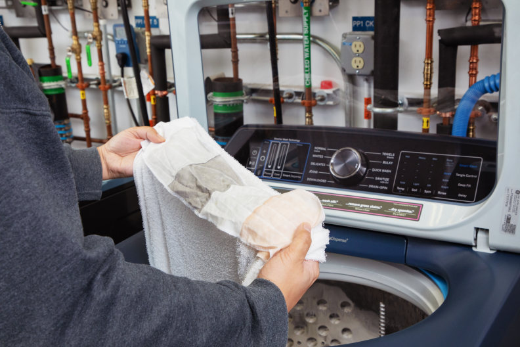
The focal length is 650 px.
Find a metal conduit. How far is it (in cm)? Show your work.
Location: (322, 45)
Edge pixels: (238, 34), (352, 89)
Size in pixels = sqrt((352 - 238)**2 + (89 - 34)**2) = 127 px
Actual size ~ 35.3 cm
Depth = focal length * actual size / size in pixels = 650 * 35.3 / 127 = 180.7 cm
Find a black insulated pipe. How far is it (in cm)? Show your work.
Location: (451, 56)
Edge pixels: (437, 110), (476, 25)
Size in pixels = sqrt((476 - 437)**2 + (110 - 25)**2) = 94 px
Actual size ~ 23.2 cm
Depth = focal length * actual size / size in pixels = 650 * 23.2 / 94 = 160.4 cm
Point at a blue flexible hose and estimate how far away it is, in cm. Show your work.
Location: (471, 101)
Edge pixels: (452, 134), (496, 73)
Size in pixels = sqrt((496 - 452)**2 + (134 - 73)**2) = 75 px
Actual size ~ 18.3 cm
Depth = focal length * actual size / size in pixels = 650 * 18.3 / 75 = 158.6 cm
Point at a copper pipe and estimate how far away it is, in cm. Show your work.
Location: (234, 43)
Edge pixels: (231, 4), (236, 81)
Size in pixels = sqrt((236 - 231)**2 + (81 - 4)**2) = 77 px
Actual size ~ 22.2 cm
Depth = focal length * actual size / size in pixels = 650 * 22.2 / 77 = 187.4 cm
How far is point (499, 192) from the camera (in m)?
1.454
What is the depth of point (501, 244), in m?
1.478
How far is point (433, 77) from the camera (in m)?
1.687
